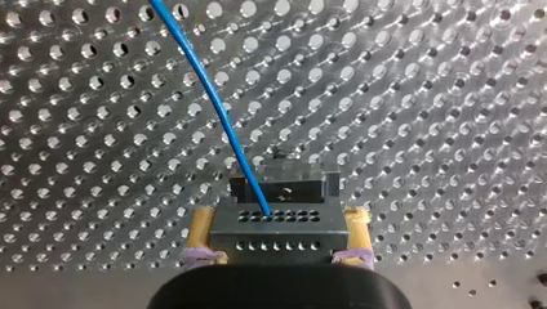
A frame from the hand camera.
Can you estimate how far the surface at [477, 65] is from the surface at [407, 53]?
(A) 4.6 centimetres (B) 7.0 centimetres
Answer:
A
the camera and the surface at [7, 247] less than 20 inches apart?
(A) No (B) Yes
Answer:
B
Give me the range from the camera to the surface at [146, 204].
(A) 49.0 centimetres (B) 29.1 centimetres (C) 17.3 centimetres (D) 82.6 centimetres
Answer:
B
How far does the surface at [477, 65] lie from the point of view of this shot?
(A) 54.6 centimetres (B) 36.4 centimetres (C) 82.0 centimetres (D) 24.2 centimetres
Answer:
D
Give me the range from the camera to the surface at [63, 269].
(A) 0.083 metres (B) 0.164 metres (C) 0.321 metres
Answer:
C
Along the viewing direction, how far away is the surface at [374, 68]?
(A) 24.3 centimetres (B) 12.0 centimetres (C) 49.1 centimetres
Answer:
A
